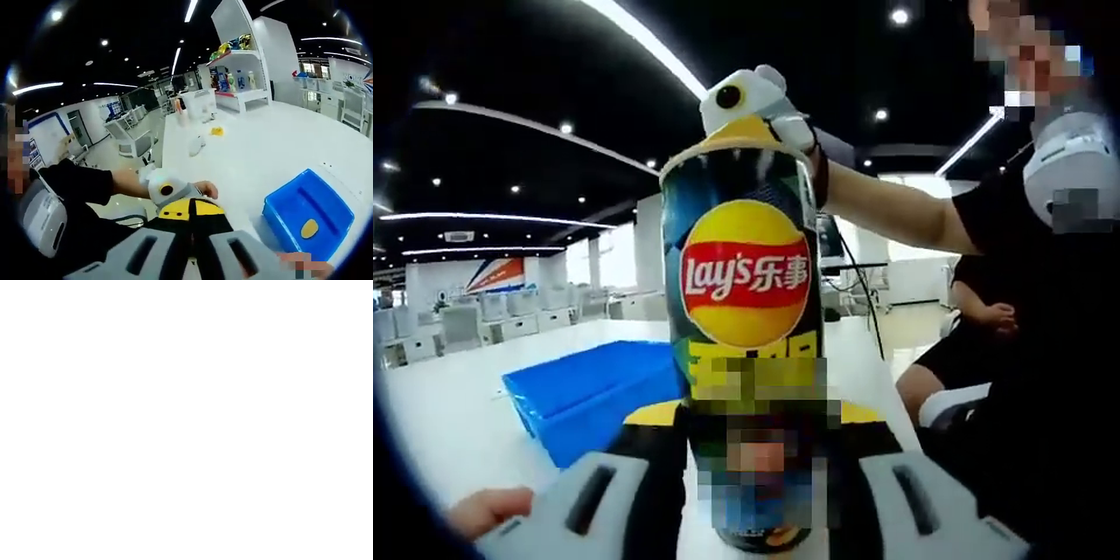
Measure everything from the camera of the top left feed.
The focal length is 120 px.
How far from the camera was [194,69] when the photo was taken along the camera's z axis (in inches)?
229.32

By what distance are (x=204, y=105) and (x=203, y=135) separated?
400 mm

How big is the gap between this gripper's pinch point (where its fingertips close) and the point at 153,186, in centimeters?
10.3

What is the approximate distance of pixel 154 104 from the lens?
6.32 meters

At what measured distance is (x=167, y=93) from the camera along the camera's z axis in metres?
6.17

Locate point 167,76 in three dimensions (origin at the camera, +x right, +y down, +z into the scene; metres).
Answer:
(-1.350, -3.405, 5.848)

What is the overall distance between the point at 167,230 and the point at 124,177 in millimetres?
342

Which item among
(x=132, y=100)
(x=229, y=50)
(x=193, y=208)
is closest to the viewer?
(x=193, y=208)

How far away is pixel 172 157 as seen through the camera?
0.62 metres

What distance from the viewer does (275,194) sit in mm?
206

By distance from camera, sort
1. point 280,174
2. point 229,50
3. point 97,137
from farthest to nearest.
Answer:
point 97,137
point 229,50
point 280,174

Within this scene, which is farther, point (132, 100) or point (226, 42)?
point (132, 100)

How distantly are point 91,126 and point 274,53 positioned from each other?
25.091 feet

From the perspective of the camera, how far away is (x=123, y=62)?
129.88 inches

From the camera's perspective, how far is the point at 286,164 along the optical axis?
1.125ft

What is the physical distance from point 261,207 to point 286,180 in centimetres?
13.1

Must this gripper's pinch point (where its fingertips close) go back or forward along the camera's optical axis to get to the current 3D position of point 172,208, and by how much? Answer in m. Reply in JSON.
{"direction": "back", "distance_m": 0.046}

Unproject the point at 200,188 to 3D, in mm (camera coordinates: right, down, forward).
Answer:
(17, 110, 268)

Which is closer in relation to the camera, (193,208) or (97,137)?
(193,208)

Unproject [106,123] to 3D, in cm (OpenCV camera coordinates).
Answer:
(-102.9, -19.6, 119.0)

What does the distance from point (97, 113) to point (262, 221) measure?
286.84 inches

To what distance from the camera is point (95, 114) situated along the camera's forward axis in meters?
4.87

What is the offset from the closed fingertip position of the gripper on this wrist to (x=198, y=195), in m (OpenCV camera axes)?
(0.000, 0.051, 0.094)

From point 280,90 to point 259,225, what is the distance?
278.1 cm

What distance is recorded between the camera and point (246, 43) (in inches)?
30.47

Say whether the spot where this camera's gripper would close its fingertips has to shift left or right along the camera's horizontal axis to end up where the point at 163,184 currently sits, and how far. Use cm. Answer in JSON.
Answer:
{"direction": "left", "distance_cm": 6.1}
